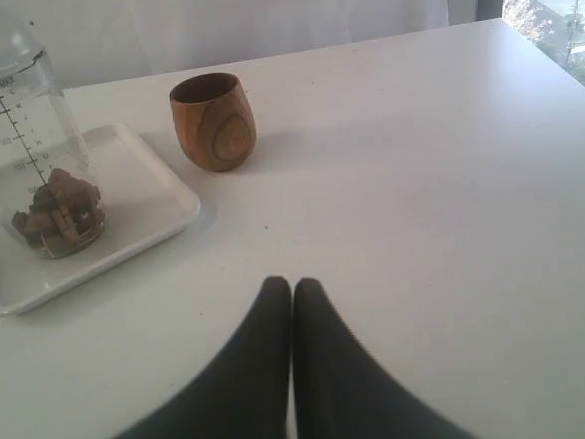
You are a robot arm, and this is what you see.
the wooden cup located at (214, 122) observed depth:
46.5 centimetres.
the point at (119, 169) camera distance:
53.2 centimetres.
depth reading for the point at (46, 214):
39.4 centimetres.
